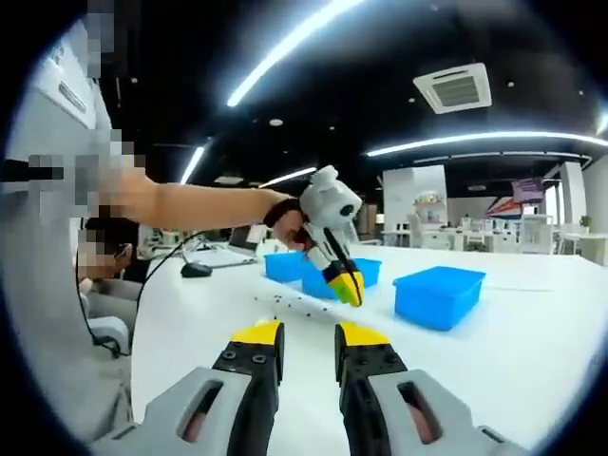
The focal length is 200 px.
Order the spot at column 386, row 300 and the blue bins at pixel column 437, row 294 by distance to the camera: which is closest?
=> The blue bins at pixel column 437, row 294 is closer to the camera.
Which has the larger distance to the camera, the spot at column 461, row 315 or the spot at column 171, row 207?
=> The spot at column 171, row 207.
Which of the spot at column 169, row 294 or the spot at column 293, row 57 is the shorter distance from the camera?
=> Should be the spot at column 169, row 294.
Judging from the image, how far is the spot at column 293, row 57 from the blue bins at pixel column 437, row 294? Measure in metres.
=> The distance is about 2.439 m.
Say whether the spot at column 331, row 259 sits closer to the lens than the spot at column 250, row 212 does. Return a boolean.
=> true
